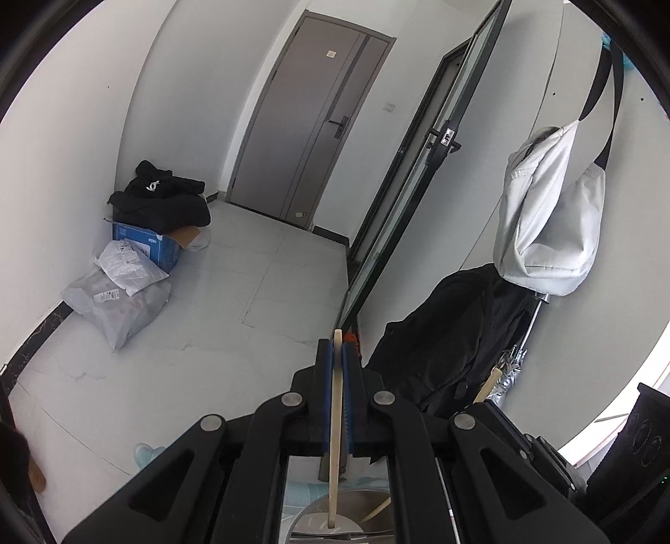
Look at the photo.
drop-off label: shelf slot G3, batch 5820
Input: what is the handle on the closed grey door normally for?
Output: opening and closing the door
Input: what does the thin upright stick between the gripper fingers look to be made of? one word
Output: Wood
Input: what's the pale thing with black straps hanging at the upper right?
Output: a white bag
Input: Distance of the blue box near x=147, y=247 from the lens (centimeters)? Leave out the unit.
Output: 90
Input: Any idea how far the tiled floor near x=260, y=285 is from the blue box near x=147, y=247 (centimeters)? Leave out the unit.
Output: 65
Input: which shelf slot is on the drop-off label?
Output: The label says shelf slot G3.
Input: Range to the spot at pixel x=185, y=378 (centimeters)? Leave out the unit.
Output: 74
